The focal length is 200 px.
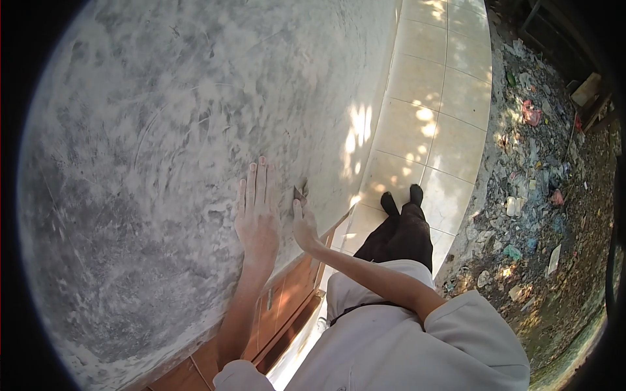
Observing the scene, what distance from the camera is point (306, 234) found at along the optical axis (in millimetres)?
444

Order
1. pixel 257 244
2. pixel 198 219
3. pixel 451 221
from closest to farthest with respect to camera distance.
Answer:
pixel 198 219 < pixel 257 244 < pixel 451 221

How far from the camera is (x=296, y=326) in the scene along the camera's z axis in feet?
4.075

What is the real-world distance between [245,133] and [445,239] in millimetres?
1462

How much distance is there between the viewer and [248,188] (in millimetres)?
308

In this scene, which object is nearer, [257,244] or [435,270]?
[257,244]

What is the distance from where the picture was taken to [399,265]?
47.4cm

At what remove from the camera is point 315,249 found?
43.3cm

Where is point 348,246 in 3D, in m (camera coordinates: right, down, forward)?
(0.191, 0.364, 1.546)

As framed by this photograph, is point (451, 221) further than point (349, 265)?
Yes

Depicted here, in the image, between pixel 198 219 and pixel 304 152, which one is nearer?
pixel 198 219

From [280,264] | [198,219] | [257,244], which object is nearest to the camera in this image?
[198,219]

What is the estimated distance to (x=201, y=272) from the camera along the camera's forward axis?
0.262m

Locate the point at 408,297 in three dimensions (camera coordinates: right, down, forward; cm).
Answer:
(16.4, 19.0, 33.3)

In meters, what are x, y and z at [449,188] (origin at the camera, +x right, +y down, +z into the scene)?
(0.878, -0.083, 1.208)

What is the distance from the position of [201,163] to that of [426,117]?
1.407 metres

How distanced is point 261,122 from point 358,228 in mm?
1298

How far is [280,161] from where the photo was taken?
1.279 ft

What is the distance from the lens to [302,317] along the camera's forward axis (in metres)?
1.351

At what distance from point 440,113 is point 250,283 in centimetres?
148.8

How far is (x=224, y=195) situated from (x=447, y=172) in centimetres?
137.6

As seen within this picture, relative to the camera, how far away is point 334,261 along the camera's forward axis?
0.417 m

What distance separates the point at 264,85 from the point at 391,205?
123.9 centimetres
